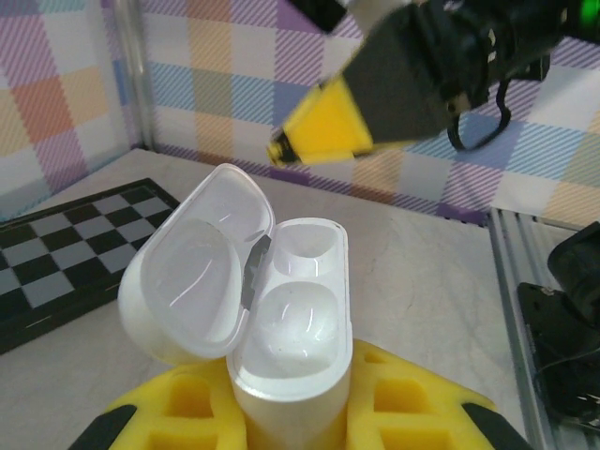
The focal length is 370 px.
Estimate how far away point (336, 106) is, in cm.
16.6
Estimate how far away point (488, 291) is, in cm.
50.0
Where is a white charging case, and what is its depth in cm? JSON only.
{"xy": [236, 286], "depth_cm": 7.0}
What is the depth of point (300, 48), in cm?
64.7
